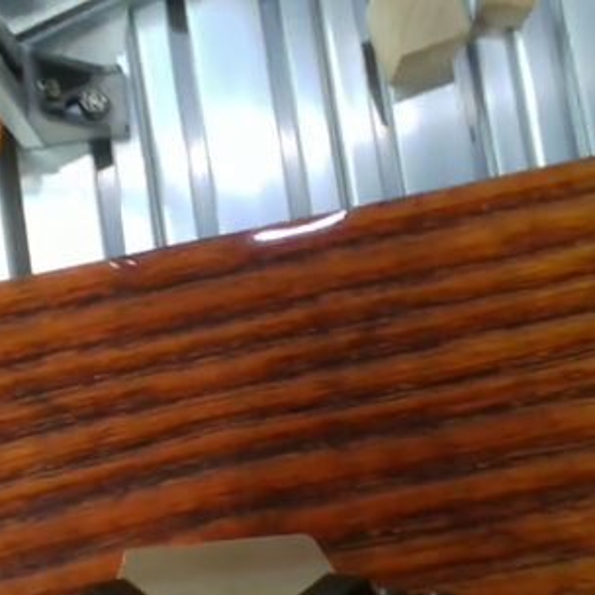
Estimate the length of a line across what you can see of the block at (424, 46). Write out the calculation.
Actual size ≈ 3.5 cm
Opposite edges: (374, 46), (462, 46)
Apparent size = 462 − 374 = 88 px
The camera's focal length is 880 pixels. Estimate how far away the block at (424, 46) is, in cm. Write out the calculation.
Distance = focal length × actual size / apparent size = 880 × 3.5 / 88 = 35.0 cm
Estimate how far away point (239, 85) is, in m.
0.38
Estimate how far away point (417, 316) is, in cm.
36.7
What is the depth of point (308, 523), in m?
0.36
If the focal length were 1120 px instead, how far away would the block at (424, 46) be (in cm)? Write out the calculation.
Distance = focal length × actual size / apparent size = 1120 × 3.5 / 88 = 44.5 cm
